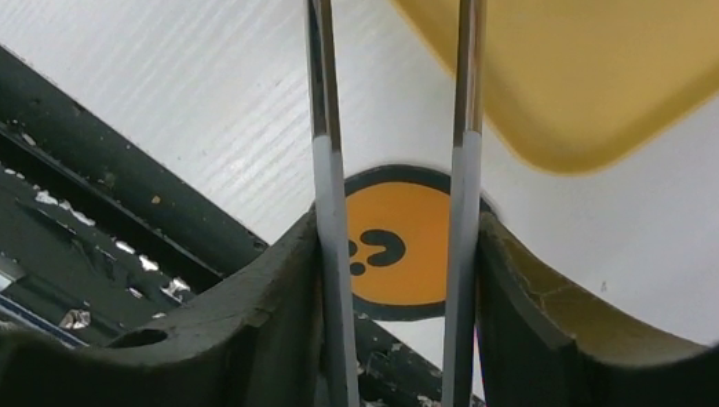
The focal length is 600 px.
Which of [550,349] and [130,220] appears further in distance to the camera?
[130,220]

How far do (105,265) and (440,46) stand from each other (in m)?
0.174

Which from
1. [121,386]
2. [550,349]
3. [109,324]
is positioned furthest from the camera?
[109,324]

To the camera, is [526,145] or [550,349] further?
[526,145]

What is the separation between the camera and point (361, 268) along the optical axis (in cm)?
27.7

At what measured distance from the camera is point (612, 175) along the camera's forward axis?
10.01 inches

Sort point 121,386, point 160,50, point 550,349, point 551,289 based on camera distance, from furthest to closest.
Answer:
point 160,50 > point 551,289 > point 550,349 > point 121,386

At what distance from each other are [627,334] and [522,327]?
0.043 feet

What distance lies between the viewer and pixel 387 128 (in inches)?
9.55

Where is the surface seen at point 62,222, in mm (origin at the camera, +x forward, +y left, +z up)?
(263, 125, -8)

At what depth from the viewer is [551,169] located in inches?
9.81

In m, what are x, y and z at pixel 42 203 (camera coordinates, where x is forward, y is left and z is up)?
(0.258, 0.131, 0.001)

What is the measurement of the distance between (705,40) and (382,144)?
13.6cm

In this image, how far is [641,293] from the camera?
28.8 centimetres

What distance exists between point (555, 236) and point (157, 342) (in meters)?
0.228

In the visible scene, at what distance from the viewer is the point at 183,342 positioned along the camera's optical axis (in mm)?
72

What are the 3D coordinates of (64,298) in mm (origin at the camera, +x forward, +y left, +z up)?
(282, 132, -42)

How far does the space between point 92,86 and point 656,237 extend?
9.93 inches

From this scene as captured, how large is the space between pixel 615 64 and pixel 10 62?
0.765 ft

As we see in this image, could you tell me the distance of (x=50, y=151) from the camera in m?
0.252

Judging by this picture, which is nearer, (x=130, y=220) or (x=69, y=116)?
(x=69, y=116)

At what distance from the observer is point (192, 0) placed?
0.709ft

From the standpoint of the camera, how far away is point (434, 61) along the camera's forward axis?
0.744ft
